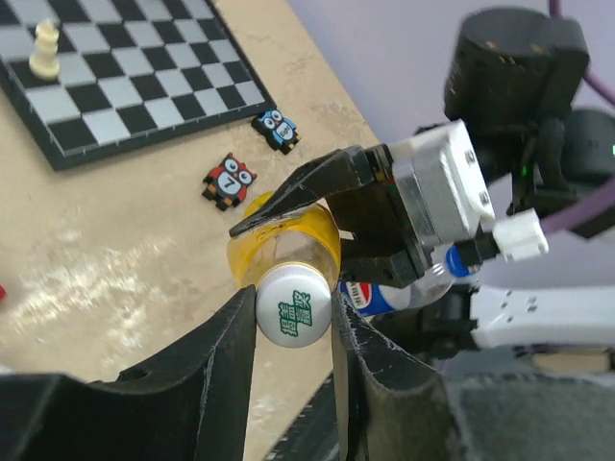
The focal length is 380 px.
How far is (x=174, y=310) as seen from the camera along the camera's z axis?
40.1 cm

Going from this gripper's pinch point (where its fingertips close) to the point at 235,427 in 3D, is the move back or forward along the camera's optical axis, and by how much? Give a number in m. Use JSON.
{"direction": "back", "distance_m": 0.067}

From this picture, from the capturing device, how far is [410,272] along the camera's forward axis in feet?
0.735

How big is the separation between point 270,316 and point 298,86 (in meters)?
0.585

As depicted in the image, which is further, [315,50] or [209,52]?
[315,50]

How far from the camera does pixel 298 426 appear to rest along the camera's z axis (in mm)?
440

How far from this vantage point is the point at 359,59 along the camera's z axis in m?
0.705

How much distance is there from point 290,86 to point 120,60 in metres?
0.277

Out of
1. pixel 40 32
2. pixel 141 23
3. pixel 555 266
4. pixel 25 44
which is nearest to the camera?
pixel 40 32

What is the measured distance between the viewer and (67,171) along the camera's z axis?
0.382 meters

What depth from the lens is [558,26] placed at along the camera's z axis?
204 mm

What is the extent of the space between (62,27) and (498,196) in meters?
0.695

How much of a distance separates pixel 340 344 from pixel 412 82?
0.676 m

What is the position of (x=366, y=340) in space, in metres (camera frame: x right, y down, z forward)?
(0.013, 0.026, 0.091)

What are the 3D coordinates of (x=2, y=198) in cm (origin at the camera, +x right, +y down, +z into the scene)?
(-28.7, -3.2, 34.1)

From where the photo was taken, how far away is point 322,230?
0.197 m

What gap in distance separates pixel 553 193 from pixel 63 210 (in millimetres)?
421

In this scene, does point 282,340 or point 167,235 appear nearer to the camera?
point 282,340

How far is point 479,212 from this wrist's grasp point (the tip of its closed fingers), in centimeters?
8.8

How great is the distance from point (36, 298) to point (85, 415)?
0.378m

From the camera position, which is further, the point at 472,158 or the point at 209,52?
the point at 209,52

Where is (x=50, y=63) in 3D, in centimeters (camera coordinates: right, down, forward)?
(-26.4, -17.0, 37.2)

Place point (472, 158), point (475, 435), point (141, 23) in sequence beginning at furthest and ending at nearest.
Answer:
point (141, 23), point (472, 158), point (475, 435)

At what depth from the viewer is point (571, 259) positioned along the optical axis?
663mm

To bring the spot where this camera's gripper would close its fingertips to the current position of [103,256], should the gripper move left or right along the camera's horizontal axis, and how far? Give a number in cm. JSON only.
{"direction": "left", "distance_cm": 20.5}

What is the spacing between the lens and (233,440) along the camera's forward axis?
0.080 m

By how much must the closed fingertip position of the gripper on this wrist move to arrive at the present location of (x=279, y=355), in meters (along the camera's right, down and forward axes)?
(-0.034, 0.125, 0.310)
